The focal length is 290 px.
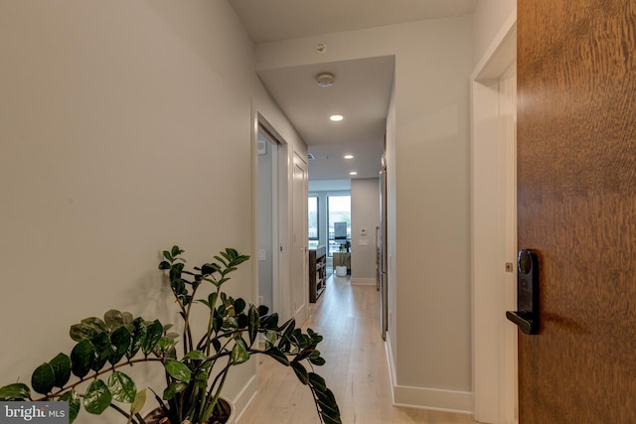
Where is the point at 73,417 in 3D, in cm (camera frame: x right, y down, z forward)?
(-47, 40, 55)

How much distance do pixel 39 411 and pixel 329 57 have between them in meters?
2.22

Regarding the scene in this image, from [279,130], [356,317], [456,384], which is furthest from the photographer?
[356,317]

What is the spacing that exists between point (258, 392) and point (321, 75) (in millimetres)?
2467

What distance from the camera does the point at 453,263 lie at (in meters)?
1.91

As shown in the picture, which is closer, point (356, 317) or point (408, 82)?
point (408, 82)

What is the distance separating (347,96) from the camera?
2.58m

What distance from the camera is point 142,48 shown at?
1094 mm

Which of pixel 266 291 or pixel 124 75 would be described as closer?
pixel 124 75

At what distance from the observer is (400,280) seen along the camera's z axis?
1.98 metres

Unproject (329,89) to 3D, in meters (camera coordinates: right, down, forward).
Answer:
(0.10, -1.05, 2.46)

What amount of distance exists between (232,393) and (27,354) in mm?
1328

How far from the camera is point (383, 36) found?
200 centimetres

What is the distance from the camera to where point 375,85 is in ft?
7.86

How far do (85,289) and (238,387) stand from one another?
1.37m

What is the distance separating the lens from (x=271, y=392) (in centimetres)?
217

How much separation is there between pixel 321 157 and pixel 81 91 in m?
4.28

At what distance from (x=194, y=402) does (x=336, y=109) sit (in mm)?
2601

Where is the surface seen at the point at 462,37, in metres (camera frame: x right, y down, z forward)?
(0.97, -1.17, 1.91)

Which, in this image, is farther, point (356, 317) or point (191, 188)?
point (356, 317)

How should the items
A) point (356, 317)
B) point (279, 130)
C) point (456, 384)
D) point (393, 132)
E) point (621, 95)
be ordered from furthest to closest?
1. point (356, 317)
2. point (279, 130)
3. point (393, 132)
4. point (456, 384)
5. point (621, 95)

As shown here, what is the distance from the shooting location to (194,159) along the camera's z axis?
1.41 meters

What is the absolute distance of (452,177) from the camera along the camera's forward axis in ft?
6.27
